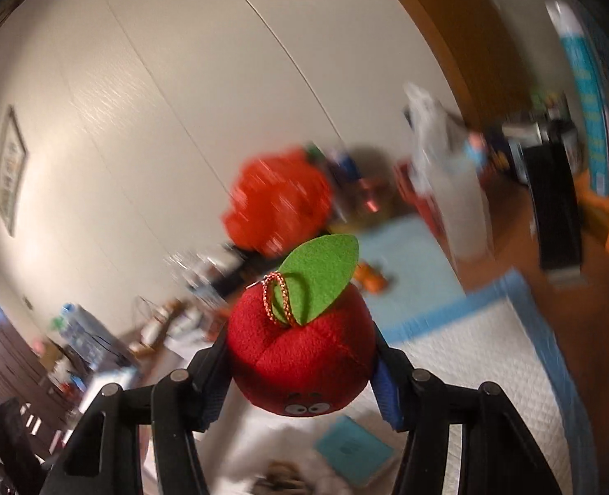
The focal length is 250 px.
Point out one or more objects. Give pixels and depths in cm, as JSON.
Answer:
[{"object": "red felt-leafed apple plush", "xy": [303, 352], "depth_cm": 8.4}]

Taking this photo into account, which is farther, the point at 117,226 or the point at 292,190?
the point at 117,226

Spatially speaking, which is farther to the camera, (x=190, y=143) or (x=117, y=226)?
(x=117, y=226)

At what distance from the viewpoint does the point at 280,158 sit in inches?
21.71

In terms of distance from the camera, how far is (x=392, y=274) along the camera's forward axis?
0.400 meters

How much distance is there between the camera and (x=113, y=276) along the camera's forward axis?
1050mm

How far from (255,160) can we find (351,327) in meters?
0.528

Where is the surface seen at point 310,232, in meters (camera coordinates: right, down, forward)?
(0.012, -0.031, 0.532)

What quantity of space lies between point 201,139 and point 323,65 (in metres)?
0.431

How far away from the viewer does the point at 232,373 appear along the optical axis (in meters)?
0.091

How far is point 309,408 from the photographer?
86mm

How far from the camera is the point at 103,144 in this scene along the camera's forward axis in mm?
707

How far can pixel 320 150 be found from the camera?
2.145ft

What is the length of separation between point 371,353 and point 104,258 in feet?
4.522

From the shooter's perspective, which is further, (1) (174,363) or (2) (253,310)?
(1) (174,363)

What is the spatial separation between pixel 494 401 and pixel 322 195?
1.594 feet

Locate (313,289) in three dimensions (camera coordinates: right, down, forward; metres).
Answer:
(0.003, 0.016, 0.094)

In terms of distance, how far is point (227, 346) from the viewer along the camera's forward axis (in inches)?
3.72
